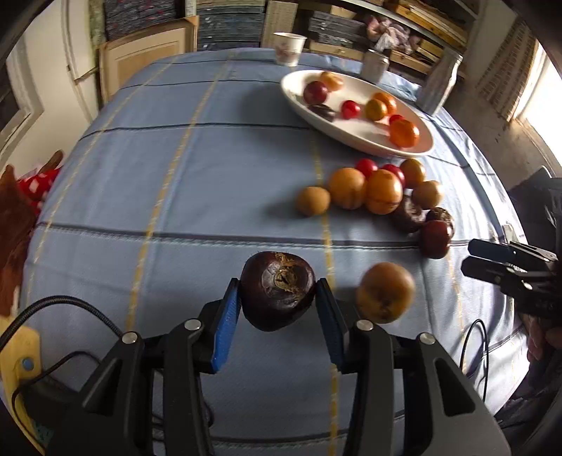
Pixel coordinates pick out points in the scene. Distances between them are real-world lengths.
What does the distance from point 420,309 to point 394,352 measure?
0.437ft

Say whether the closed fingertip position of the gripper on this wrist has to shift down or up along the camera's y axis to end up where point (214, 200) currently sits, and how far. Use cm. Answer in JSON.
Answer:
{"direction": "up", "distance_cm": 6.3}

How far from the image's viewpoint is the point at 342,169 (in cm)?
19.3

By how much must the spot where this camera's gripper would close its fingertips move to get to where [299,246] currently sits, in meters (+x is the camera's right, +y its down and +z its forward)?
(0.018, -0.023, 0.049)

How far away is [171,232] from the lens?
0.560 ft

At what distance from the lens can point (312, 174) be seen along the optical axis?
22.1cm

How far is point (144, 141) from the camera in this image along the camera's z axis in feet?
0.725

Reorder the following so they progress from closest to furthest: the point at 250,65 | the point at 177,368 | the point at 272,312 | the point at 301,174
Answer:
the point at 177,368
the point at 272,312
the point at 301,174
the point at 250,65

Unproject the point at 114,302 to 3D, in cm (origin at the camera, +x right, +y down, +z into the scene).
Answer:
(-13.4, 5.8, 13.2)

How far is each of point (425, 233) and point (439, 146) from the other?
11.11 inches

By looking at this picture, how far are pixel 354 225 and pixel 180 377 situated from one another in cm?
18.6

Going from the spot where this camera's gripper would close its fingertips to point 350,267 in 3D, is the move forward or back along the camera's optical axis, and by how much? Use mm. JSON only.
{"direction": "forward", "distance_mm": 45}

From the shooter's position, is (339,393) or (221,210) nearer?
(339,393)

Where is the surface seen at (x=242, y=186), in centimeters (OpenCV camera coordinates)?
(-3.4, -4.4, 20.3)

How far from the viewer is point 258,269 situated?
0.113 metres

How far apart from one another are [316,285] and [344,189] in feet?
0.340

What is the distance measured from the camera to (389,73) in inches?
18.62

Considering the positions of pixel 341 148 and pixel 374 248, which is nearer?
pixel 374 248

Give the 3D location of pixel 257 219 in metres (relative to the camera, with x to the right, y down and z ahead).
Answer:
(-0.017, -0.010, 0.187)

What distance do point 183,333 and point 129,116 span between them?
1.124 ft

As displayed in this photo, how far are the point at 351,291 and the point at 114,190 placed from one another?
10.01 inches

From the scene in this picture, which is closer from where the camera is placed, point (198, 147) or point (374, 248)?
point (374, 248)

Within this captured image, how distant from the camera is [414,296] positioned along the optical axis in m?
0.167

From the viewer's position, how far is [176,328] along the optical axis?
7.1 centimetres

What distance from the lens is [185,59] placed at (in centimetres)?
39.9

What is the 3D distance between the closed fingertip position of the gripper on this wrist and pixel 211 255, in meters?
0.065

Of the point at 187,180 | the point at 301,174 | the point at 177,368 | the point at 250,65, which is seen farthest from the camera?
the point at 250,65
